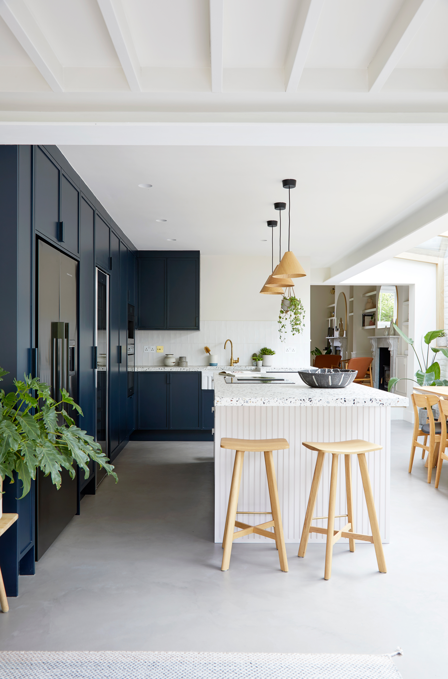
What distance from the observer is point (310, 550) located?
9.21 feet

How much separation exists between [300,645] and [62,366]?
2.04 metres

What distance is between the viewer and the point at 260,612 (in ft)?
6.94

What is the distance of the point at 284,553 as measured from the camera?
2.54m

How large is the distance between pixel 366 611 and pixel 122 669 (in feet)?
3.69

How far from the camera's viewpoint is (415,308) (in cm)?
718

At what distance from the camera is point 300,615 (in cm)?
209

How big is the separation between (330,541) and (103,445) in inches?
97.8

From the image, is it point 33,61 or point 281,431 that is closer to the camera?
point 33,61

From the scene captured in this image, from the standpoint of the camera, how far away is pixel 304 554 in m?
2.70

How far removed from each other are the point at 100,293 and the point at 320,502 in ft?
8.43

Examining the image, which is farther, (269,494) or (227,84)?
(269,494)

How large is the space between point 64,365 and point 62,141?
4.55 ft

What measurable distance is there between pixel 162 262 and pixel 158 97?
4.23 meters

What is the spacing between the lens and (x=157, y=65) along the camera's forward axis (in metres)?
1.98

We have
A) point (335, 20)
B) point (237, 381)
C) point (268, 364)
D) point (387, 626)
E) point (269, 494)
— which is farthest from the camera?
point (268, 364)

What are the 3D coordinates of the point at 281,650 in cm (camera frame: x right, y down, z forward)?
(23, 126, 185)

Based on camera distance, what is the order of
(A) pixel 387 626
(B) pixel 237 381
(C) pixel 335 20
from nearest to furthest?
1. (C) pixel 335 20
2. (A) pixel 387 626
3. (B) pixel 237 381

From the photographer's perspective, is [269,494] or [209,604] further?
[269,494]

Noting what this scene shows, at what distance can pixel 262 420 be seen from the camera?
2.94 metres

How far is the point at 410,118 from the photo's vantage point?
209cm

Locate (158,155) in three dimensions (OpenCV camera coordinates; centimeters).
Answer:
(-43, -123, 304)

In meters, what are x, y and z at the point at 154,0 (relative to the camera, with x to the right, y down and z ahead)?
(-0.25, -1.21, 1.63)
